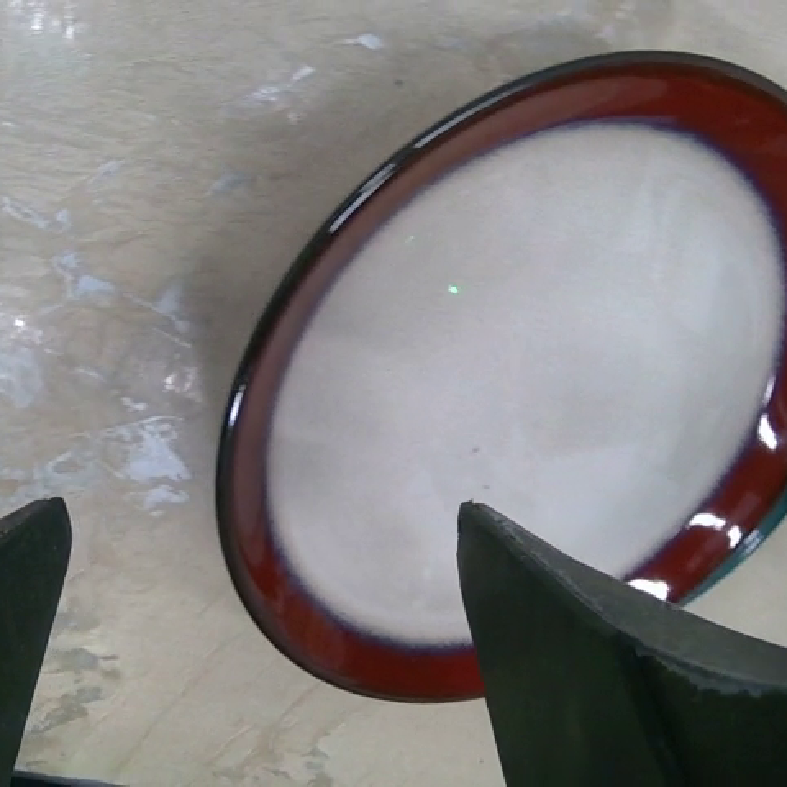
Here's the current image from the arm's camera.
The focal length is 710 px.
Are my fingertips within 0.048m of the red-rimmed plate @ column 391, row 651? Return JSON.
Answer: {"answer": false}
